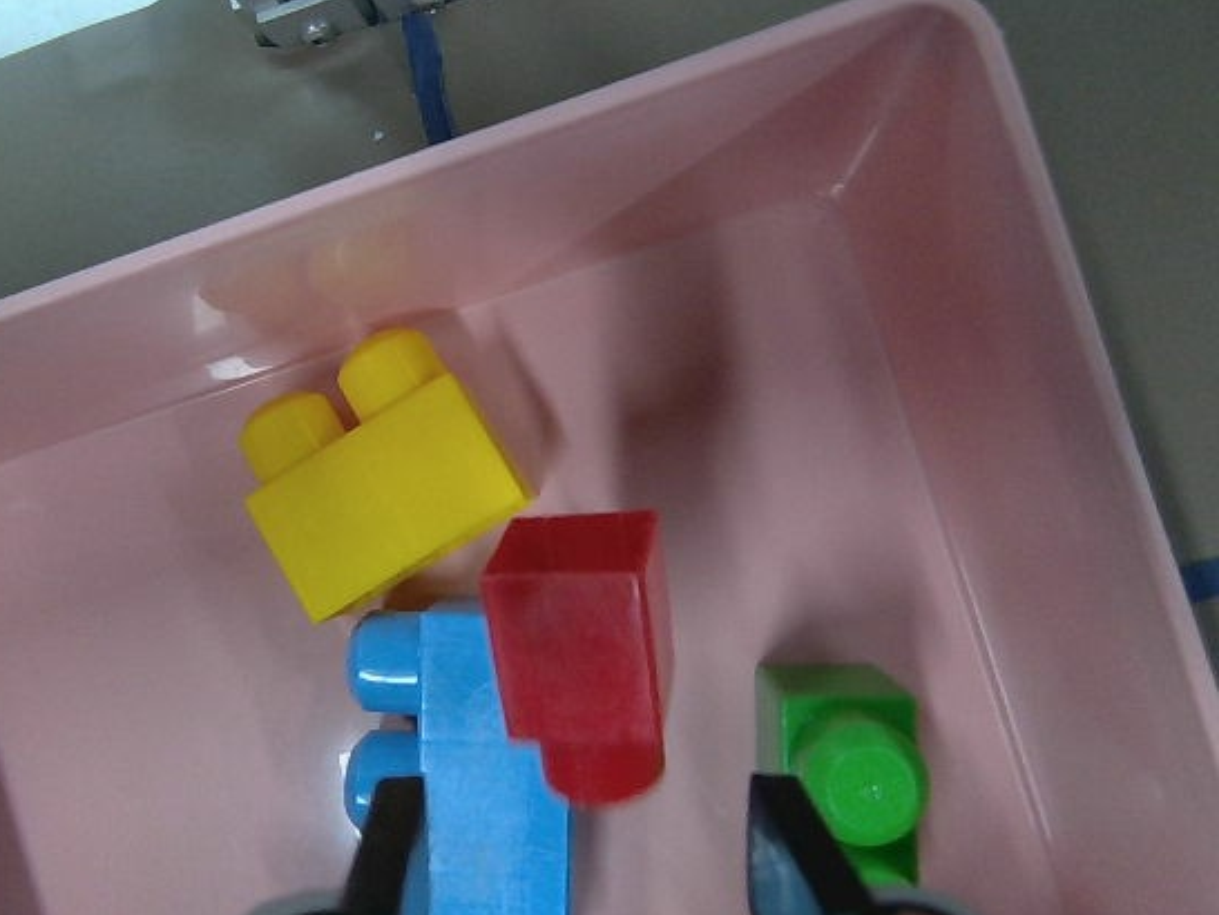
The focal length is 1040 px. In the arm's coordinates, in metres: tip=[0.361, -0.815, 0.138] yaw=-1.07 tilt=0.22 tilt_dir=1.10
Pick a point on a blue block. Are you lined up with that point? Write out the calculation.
Blue block: pixel (494, 820)
Spot straight below the gripper: (595, 785)
Error right in the image ≈ -0.029 m
Error up in the image ≈ -0.024 m
Image right, in the arm's axes = (cos(yaw), sin(yaw)) = (cos(-1.07), sin(-1.07)) = (0.480, -0.877)
Image up, in the arm's axes = (-sin(yaw), cos(yaw)) = (0.877, 0.480)
Move = error right × image right + error up × image up = -0.029 × (0.480, -0.877) + (-0.024) × (0.877, 0.480) = (-0.035, 0.014) m
New position = tip + move = (0.361, -0.815) + (-0.035, 0.014) = (0.326, -0.801) m
Distance to move = √((-0.035)² + 0.014²) = 0.038 m
Lined up (within 0.02 m)? 0.038 ≥ 0.02, so no
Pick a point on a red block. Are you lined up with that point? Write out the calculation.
Red block: pixel (572, 648)
Spot straight below the gripper: (595, 785)
Error right in the image ≈ -0.004 m
Error up in the image ≈ 0.026 m
Image right, in the arm's axes = (cos(yaw), sin(yaw)) = (cos(-1.07), sin(-1.07)) = (0.480, -0.877)
Image up, in the arm's axes = (-sin(yaw), cos(yaw)) = (0.877, 0.480)
Move = error right × image right + error up × image up = -0.004 × (0.480, -0.877) + 0.026 × (0.877, 0.480) = (0.021, 0.016) m
New position = tip + move = (0.361, -0.815) + (0.021, 0.016) = (0.382, -0.799) m
Distance to move = √(0.021² + 0.016²) = 0.026 m
Lined up (within 0.02 m)? 0.026 ≥ 0.02, so no
